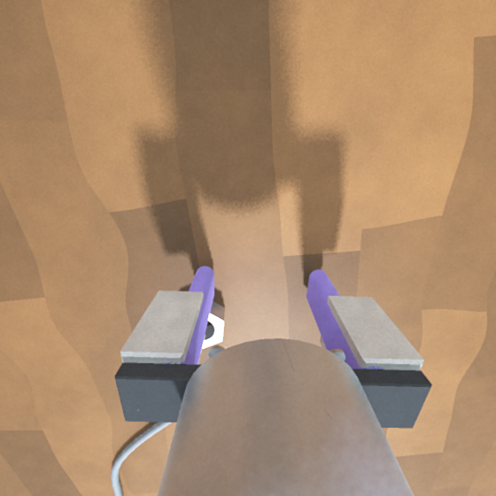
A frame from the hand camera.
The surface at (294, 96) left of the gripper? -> No.
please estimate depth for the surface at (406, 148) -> About 124 mm.
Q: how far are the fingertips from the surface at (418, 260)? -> About 98 mm.
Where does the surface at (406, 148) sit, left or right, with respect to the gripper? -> Right.
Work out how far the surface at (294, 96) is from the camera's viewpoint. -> About 114 mm.
